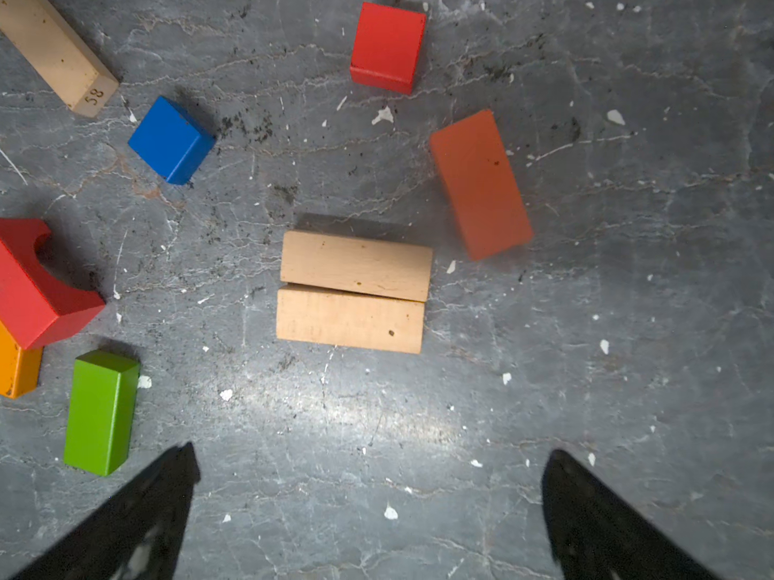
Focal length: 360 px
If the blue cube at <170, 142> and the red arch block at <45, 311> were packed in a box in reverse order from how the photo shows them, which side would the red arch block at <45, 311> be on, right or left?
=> Right.
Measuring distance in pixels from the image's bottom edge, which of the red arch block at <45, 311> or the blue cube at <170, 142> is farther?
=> The blue cube.
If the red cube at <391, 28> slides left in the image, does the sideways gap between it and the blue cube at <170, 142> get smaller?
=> Yes.
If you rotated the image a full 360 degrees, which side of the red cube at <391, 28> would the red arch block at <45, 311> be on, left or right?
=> Left.
